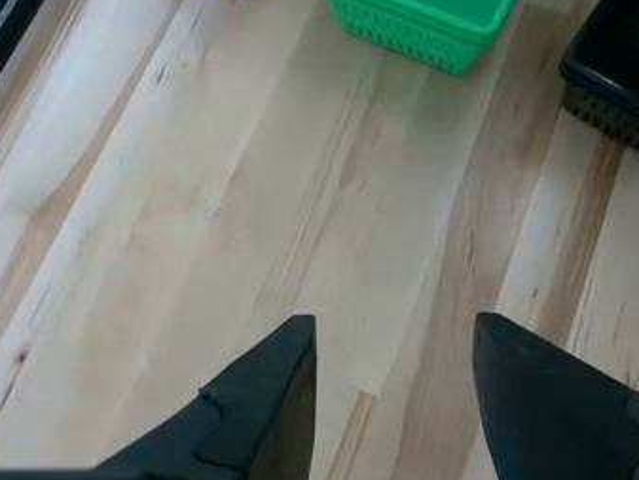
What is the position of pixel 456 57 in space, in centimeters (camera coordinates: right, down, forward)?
(8.4, -11.2, 37.4)

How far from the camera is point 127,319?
0.37 metres

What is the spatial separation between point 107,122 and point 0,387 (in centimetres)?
17.6

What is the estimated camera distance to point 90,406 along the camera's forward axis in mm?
358

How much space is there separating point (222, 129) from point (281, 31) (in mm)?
81

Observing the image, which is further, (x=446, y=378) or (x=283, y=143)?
(x=283, y=143)

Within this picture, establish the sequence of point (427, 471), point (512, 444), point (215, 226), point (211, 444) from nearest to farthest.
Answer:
point (211, 444) < point (512, 444) < point (427, 471) < point (215, 226)

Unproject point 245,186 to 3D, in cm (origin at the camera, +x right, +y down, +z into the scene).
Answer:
(-4.6, -3.3, 38.7)

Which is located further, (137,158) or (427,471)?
(137,158)

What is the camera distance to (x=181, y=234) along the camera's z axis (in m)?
0.38

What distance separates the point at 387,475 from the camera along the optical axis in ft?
1.09

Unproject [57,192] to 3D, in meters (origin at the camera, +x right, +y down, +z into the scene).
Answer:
(-0.166, -0.030, 0.397)

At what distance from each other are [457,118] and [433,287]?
111 mm

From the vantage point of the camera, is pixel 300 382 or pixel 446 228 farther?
pixel 446 228

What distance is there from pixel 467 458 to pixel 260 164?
0.697ft

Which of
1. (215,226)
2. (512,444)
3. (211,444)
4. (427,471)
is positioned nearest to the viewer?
(211,444)

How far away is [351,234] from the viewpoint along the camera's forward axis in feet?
1.22

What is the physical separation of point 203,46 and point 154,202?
0.373ft

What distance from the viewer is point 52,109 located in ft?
1.36

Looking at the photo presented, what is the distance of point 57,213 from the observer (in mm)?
393

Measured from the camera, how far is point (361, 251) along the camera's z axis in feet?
1.21

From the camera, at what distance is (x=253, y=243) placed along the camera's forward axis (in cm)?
37.6

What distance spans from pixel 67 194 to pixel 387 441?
24.9 centimetres
